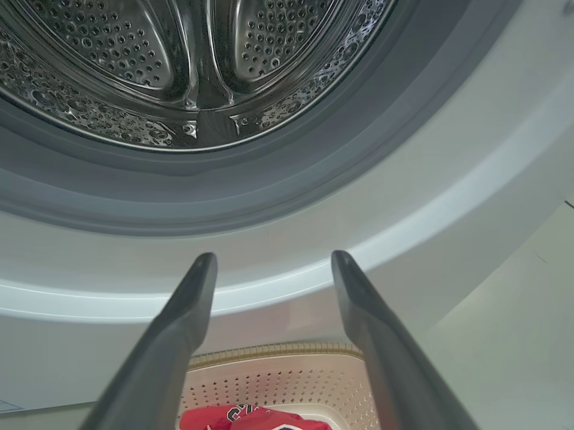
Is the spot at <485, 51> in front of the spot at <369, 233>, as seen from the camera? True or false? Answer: True
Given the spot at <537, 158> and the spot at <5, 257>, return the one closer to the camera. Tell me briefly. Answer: Going with the spot at <5, 257>.
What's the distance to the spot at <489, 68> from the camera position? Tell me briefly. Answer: Roughly 6.4 inches.
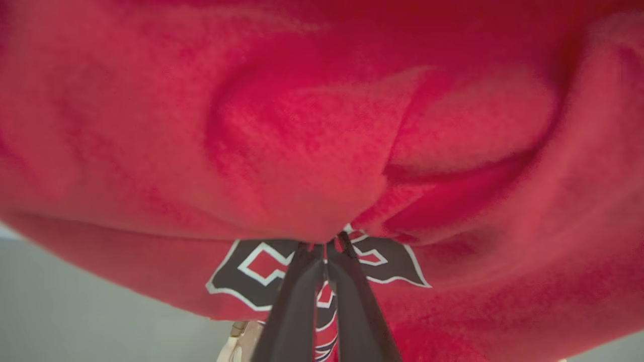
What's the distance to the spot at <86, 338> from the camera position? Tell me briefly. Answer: Roughly 9.5 inches.
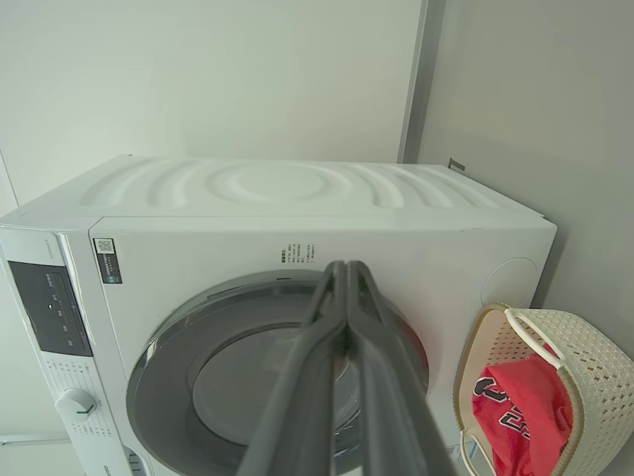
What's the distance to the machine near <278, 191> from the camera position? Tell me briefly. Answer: Roughly 24.5 inches.
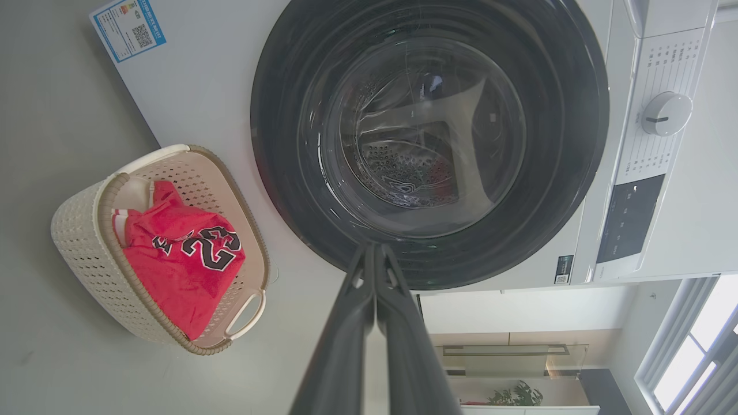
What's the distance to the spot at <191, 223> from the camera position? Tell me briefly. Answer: Roughly 12.4 inches.
